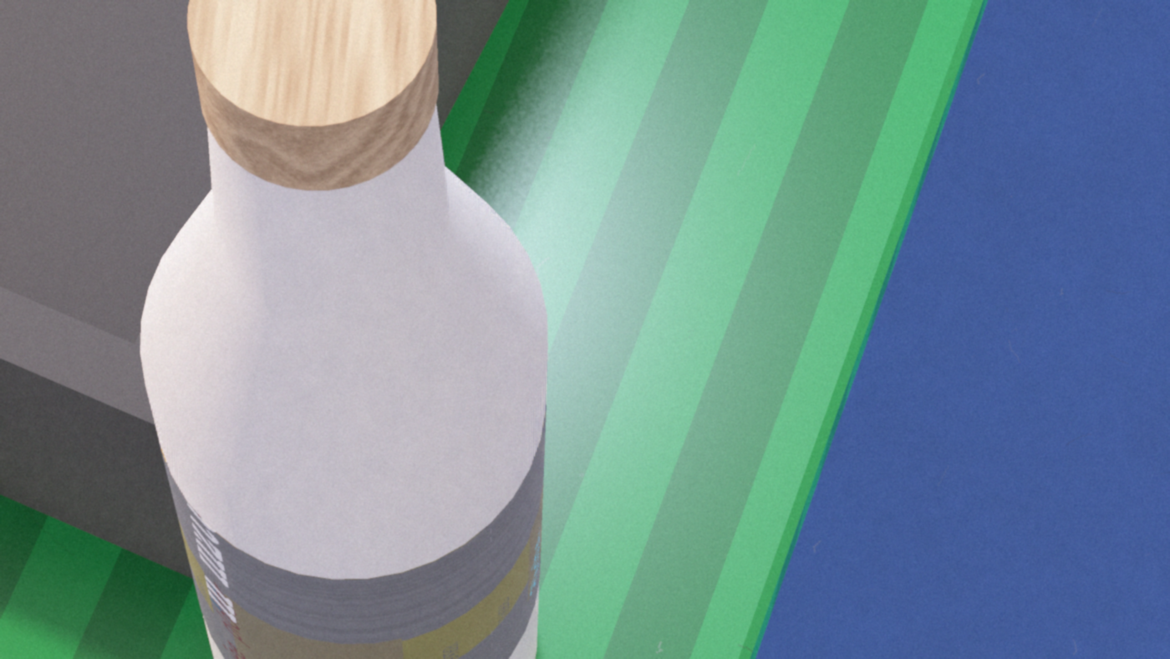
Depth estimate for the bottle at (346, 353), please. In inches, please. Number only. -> 17.0
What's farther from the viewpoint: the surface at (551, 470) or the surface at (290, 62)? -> surface at (551, 470)
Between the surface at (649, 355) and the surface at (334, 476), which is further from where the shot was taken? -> surface at (649, 355)
